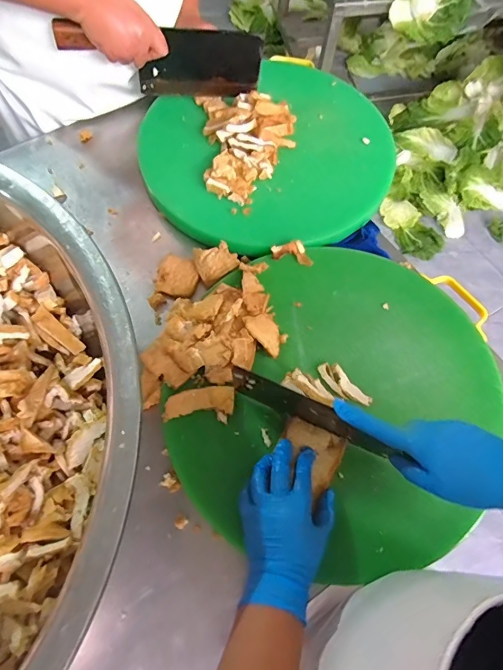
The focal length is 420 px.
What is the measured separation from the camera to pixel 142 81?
674mm

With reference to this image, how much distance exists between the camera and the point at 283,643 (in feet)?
1.094

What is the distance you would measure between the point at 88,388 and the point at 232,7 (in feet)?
8.617

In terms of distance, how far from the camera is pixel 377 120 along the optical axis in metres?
0.705

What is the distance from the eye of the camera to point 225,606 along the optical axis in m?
0.438

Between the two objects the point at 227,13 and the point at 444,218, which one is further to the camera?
the point at 227,13

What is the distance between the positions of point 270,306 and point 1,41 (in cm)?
56.3

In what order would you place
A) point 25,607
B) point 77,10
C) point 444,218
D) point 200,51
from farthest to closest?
1. point 444,218
2. point 200,51
3. point 77,10
4. point 25,607

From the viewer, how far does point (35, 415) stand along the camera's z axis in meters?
0.425

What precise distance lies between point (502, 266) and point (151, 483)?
1691 mm

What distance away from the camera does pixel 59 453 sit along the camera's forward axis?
41.9 centimetres

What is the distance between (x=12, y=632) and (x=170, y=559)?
0.153 metres

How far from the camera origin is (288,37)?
1.937 m

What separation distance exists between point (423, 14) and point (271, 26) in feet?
3.651

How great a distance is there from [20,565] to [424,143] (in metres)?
1.970

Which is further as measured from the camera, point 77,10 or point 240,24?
point 240,24

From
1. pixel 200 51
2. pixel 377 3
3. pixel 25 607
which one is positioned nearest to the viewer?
pixel 25 607

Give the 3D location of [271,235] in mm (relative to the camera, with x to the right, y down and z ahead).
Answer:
(29, -145, 613)

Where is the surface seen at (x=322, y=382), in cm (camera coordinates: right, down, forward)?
(8.8, 5.8, 51.9)

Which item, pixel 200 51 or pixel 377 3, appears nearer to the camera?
pixel 200 51

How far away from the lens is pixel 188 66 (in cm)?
65.8

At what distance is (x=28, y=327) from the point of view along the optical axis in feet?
1.579

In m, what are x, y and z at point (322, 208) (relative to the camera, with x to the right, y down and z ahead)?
(0.105, -0.189, 0.627)
